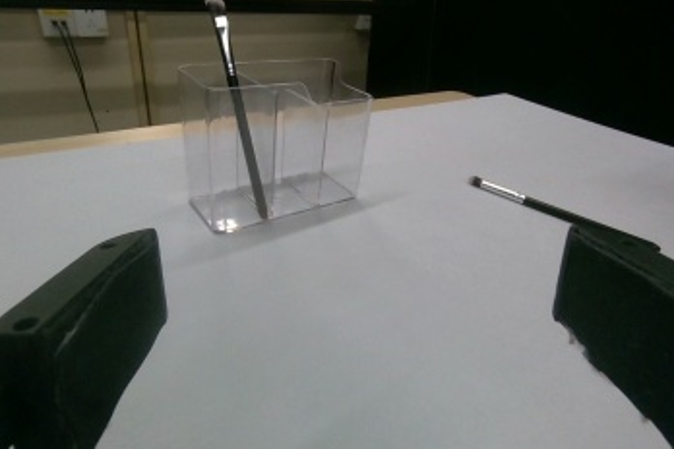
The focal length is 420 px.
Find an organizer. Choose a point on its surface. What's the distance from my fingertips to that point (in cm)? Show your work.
Where the fingertips would meet: at (354, 244), depth ≈ 11.4 cm
Organizer: at (306, 111), depth ≈ 27.8 cm
Forward = object depth − fingertip depth = 27.8 − 11.4 = 16.4 cm
Right of the fingertips ≈ -1.7 cm
Down from the fingertips ≈ -7.7 cm
Straight-line distance = √(forward² + right² + down²) = √(16.4² + (-1.7)² + (-7.7)²) = 18.2 cm
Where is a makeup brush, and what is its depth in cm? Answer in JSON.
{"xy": [215, 6], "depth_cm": 28.3}
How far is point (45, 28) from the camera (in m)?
1.16
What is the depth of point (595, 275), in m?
0.07
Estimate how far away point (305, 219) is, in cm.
31.8
